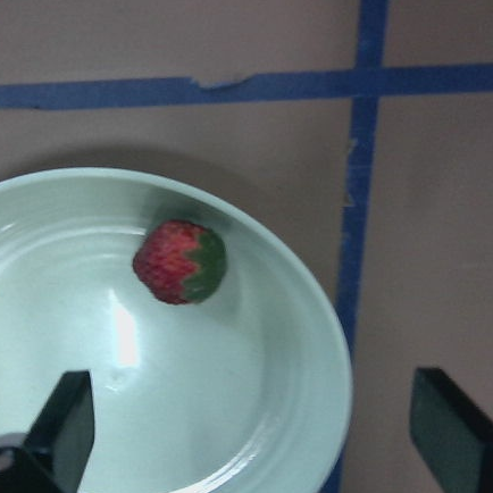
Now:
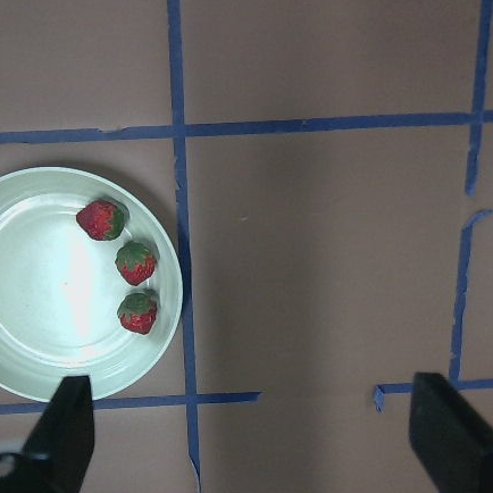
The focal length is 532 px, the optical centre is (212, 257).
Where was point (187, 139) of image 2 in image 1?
[384, 100]
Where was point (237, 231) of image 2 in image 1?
[463, 291]
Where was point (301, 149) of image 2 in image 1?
out of view
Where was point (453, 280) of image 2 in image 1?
out of view
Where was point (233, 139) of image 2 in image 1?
[484, 102]
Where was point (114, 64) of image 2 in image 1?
out of view
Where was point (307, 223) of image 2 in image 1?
out of view
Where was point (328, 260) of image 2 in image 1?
out of view
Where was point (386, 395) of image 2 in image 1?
out of view
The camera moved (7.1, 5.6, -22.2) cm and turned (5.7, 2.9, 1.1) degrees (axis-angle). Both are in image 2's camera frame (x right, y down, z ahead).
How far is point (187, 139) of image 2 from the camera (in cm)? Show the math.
In image 1: (384, 100)
Lens distortion: small
Without the rotation = (384, 100) rotated by (-5.7, -2.9, -1.1) degrees = (349, 155)
Shift in x = 349 - 187 = 162 px
Pixels from centre = 349 - 212 = 137 px
Depth = (focal length * move right - pixels from centre * move ahead) / shift = (532 * 7.1 - 137 * (-22.2)) / 162 = (3777.2 - (-3041.4)) / 162 = 6818.6 / 162 = 42.1 cm
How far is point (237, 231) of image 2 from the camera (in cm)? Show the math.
In image 1: (463, 291)
Lens distortion: small
Without the rotation = (463, 291) rotated by (-5.7, -2.9, -1.1) degrees = (434, 339)
Shift in x = 434 - 237 = 197 px
Pixels from centre = 434 - 212 = 222 px
Depth = (focal length * move right - pixels from centre * move ahead) / shift = (532 * 7.1 - 222 * (-22.2)) / 197 = (3777.2 - (-4928.4)) / 197 = 8705.6 / 197 = 44.2 cm
